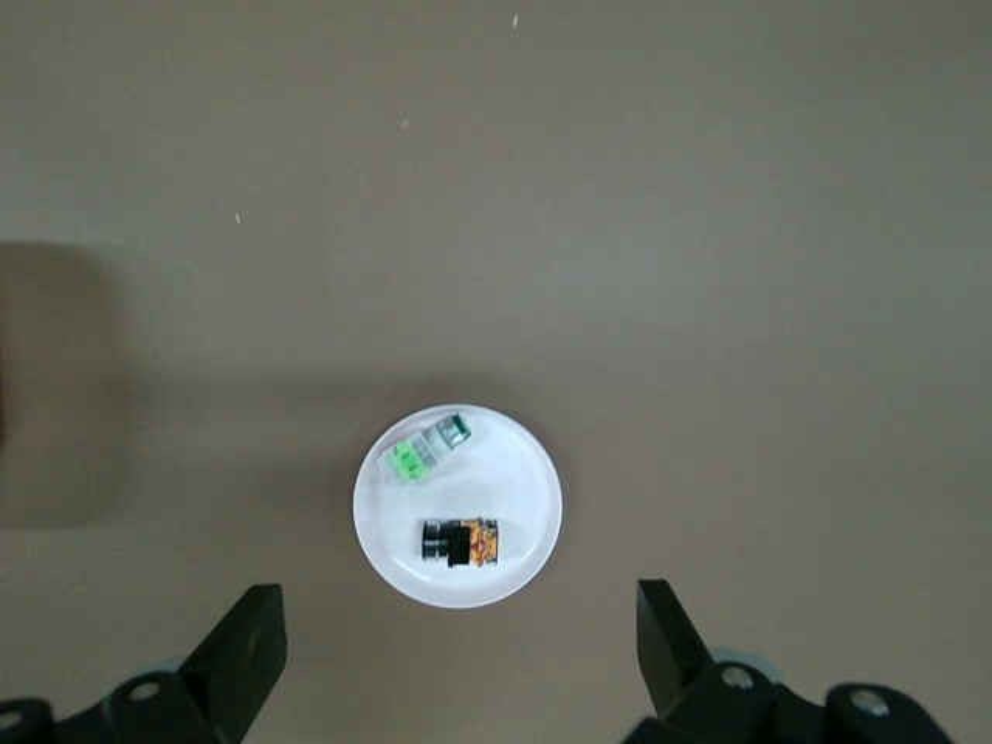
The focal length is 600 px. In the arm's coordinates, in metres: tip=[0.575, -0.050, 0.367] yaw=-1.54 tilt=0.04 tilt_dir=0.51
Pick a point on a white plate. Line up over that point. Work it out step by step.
White plate: pixel (501, 476)
Going straight down, the gripper lands at: (490, 409)
Offset right in the picture ≈ 0.009 m
Offset up in the picture ≈ -0.063 m
Picture right, in the arm's axes = (cos(yaw), sin(yaw)) = (cos(-1.54), sin(-1.54)) = (0.031, -1.000)
Picture up, in the arm's axes = (-sin(yaw), cos(yaw)) = (1.000, 0.031)
Move = offset right · picture right + offset up · picture up = 0.009 · (0.031, -1.000) + (-0.063) · (1.000, 0.031) = (-0.063, -0.011) m
Goal = tip + move = (0.575, -0.050) + (-0.063, -0.011) = (0.512, -0.061) m
Length of the move = √((-0.063)² + (-0.011)²) = 0.064 m
Lined up before moving (within 0.02 m)? 0.064 ≥ 0.02, so no
